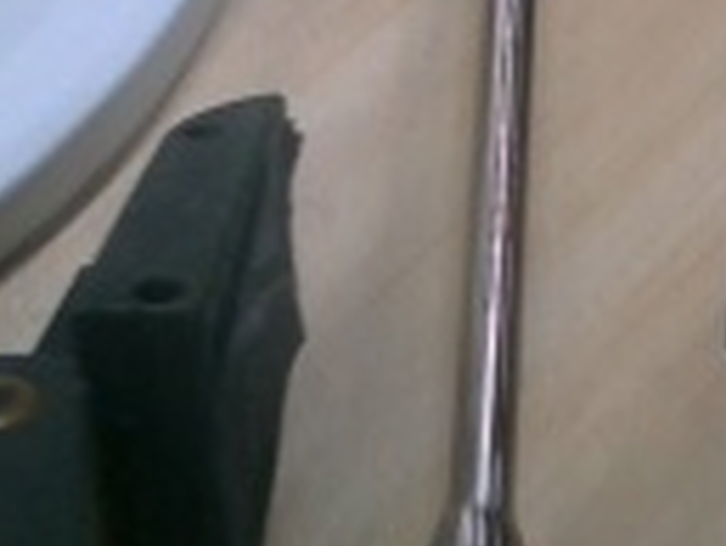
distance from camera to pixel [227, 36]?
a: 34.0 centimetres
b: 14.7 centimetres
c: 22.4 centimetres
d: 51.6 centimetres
b
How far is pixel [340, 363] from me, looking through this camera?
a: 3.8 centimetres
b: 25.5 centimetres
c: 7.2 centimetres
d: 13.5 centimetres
d
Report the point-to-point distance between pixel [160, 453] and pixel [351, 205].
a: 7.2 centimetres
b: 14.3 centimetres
a
